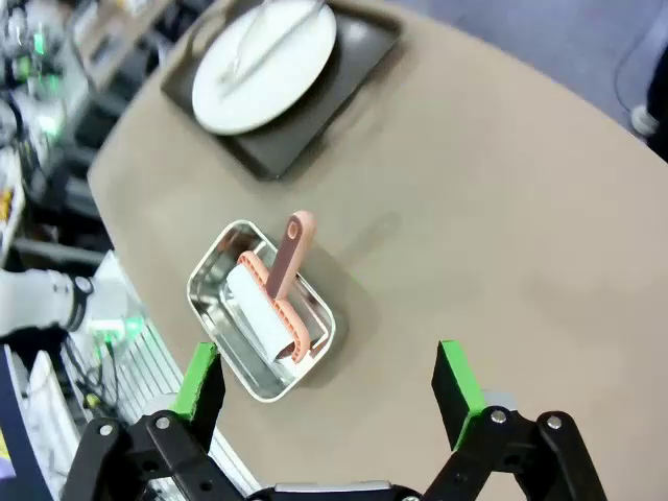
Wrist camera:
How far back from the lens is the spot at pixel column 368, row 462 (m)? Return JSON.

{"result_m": 0.360}

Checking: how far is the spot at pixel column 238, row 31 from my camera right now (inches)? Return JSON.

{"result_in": 22.0}

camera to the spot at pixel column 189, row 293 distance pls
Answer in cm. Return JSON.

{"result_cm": 42.6}

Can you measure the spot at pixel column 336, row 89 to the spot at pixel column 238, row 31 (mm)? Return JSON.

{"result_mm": 255}

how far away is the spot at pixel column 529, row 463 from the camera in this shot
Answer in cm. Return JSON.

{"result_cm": 9.0}

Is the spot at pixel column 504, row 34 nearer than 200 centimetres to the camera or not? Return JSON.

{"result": true}

